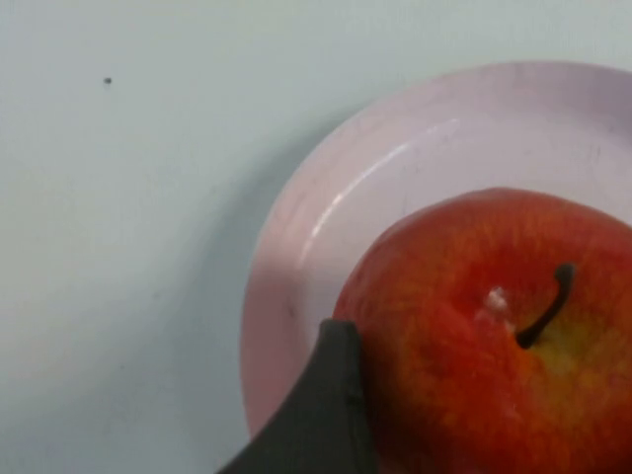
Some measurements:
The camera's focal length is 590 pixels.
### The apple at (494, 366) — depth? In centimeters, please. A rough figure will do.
~10 cm.

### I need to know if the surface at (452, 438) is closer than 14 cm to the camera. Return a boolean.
True

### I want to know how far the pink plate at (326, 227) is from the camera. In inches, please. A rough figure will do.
~8 in.

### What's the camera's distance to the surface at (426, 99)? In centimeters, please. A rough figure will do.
~22 cm.

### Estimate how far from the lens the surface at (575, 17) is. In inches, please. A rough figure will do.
~10 in.

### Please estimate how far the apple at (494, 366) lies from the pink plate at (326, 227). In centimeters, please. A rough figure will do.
~12 cm.

